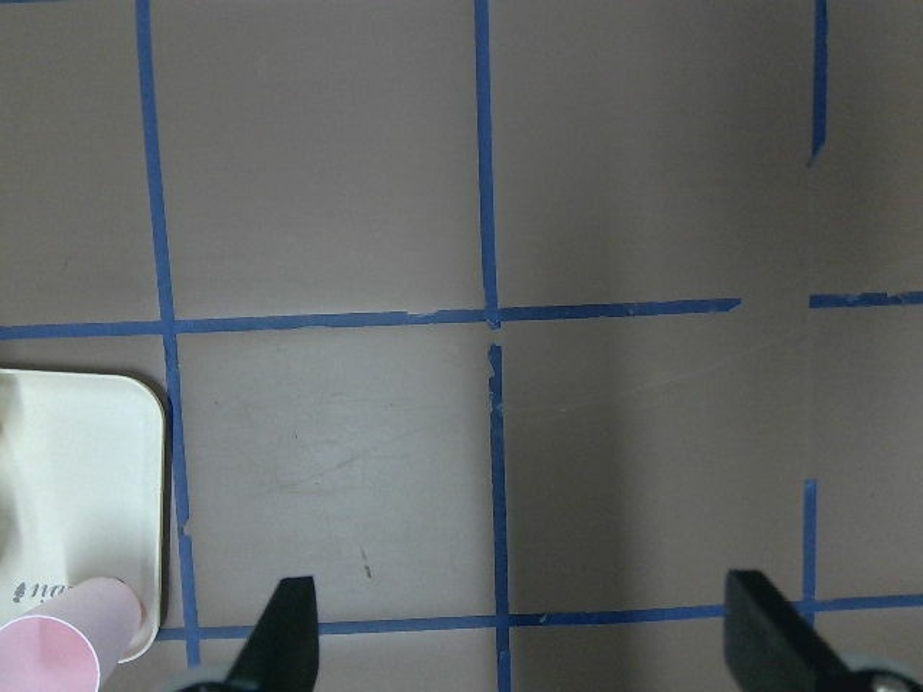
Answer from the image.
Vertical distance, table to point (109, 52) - 0.0 cm
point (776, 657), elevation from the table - 38.9 cm
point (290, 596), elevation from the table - 37.4 cm
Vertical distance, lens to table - 49.7 cm
